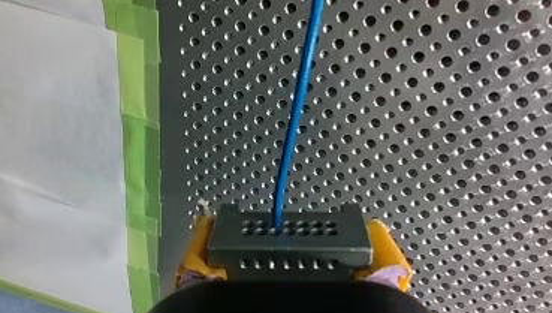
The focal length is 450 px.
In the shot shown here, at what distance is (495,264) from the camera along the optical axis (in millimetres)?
412

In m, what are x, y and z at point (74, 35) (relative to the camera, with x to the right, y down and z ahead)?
(-0.184, -0.110, 0.418)

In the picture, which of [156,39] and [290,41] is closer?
[290,41]

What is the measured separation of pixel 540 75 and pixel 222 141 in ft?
0.873

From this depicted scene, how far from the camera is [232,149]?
429 mm

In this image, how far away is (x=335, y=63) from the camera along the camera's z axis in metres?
0.358

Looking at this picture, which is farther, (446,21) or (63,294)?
(63,294)

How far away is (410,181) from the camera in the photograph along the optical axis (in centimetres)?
39.3

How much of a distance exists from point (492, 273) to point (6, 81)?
0.524 metres

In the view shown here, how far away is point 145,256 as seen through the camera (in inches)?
21.74

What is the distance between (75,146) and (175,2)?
0.718 feet

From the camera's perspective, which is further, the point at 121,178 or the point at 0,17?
the point at 121,178

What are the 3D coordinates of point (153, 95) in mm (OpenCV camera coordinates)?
(-114, -57, 424)

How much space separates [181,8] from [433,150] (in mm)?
237

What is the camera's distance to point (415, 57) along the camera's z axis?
34.2 centimetres

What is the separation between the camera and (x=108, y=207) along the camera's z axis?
0.529 meters

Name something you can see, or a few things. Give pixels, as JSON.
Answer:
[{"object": "dark grey connector", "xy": [289, 234]}, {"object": "blue cable", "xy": [299, 104]}]

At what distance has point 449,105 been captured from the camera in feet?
1.146
